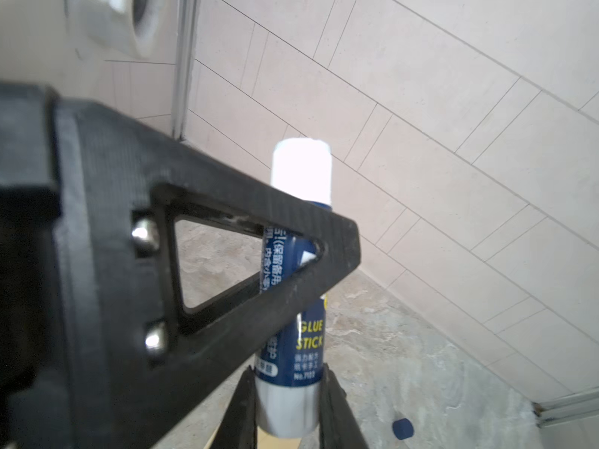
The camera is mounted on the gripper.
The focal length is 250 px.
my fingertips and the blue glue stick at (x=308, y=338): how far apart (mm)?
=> Around 25 mm
